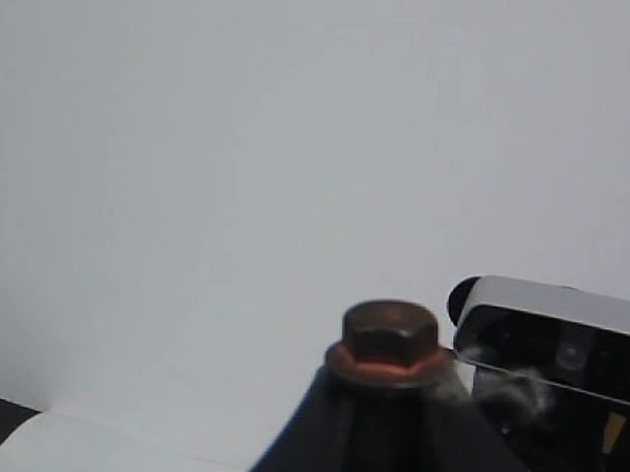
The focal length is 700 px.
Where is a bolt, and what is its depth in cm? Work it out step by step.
Pixel: (389, 337)
Edge pixels: (342, 329), (438, 335)
Apparent span = √((438 - 342)² + (335 - 329)²) = 96 px
Real span ≈ 1.5 cm
Distance from the camera = focal length · real span / apparent span = 700 · 1.5 / 96 = 10.9 cm
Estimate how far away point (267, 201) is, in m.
0.633
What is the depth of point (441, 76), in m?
0.563
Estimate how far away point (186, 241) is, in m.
0.664
